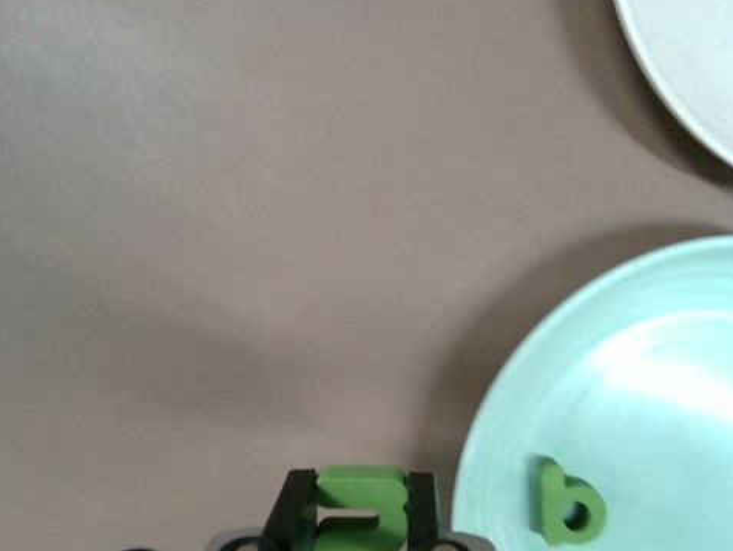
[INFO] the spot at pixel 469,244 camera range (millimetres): 220
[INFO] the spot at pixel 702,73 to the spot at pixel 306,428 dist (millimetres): 196
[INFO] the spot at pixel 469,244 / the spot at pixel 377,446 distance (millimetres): 84
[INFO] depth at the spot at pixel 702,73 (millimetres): 212
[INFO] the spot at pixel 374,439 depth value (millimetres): 225
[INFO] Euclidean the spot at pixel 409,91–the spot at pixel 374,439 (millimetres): 129
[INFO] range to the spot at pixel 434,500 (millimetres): 143
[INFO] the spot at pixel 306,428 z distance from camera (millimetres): 224
